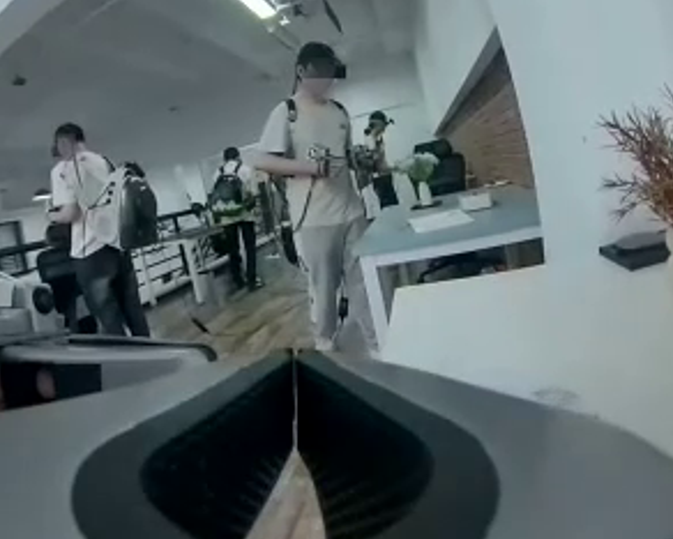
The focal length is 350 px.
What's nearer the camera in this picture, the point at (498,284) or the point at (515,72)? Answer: the point at (498,284)
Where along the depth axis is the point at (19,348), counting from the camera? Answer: around 13.0 centimeters
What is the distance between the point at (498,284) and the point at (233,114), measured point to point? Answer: around 429.3 centimeters
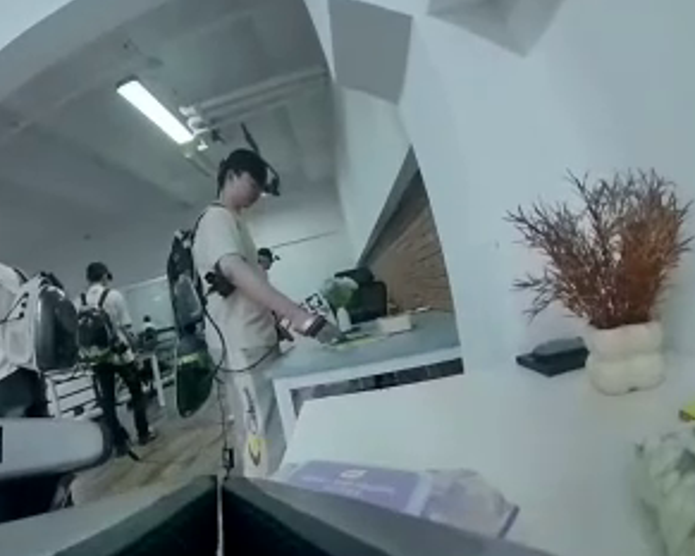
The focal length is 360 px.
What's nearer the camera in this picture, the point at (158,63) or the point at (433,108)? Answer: the point at (433,108)
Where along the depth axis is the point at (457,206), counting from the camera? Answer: around 87.3 centimeters
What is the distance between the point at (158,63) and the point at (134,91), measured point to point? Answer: around 33.5 centimeters
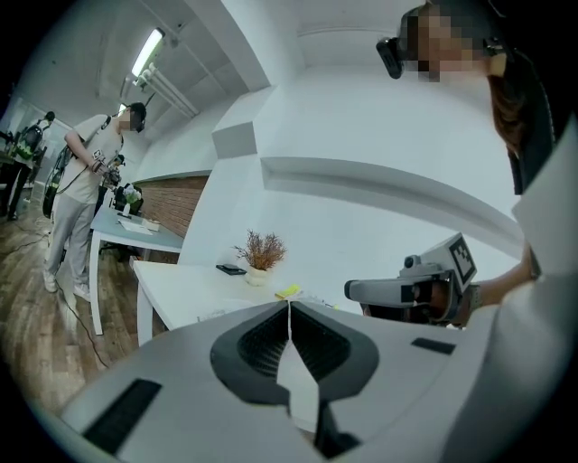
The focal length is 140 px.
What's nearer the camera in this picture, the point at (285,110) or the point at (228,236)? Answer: the point at (228,236)
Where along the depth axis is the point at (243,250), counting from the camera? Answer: around 64.4 centimeters
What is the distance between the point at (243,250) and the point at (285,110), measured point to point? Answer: around 108.7 centimeters
